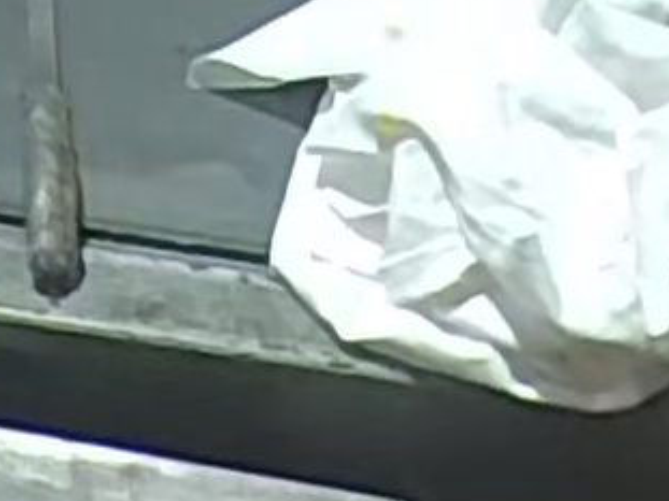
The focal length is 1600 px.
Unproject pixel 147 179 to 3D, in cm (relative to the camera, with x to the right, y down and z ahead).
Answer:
(-6.9, -2.6, 58.6)

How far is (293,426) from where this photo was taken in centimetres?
51.1

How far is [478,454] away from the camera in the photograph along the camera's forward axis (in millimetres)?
514

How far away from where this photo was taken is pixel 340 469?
51.3 centimetres

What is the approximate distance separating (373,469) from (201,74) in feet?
0.630

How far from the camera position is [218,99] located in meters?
0.628

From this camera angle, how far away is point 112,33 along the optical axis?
79.1 centimetres

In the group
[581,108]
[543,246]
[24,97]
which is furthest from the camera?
[24,97]

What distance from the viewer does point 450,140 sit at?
0.512 m

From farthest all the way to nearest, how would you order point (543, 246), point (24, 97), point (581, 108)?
1. point (24, 97)
2. point (581, 108)
3. point (543, 246)

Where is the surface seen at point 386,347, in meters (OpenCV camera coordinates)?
(0.016, 0.030, 0.502)

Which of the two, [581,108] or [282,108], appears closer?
[581,108]

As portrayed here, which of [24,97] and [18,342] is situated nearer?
[18,342]

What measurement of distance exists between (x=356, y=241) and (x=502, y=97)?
0.222 ft

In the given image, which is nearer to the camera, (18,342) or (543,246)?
(543,246)

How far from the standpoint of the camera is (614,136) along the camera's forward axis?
0.511 meters

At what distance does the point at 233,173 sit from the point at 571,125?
13.4 centimetres

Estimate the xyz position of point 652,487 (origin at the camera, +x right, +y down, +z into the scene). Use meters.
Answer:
(0.101, 0.075, 0.516)

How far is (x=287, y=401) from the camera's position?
508mm

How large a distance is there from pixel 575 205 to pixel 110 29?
35.8 centimetres

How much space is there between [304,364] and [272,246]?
50 millimetres

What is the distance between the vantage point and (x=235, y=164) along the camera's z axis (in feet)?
1.945

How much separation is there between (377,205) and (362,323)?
4.8 cm
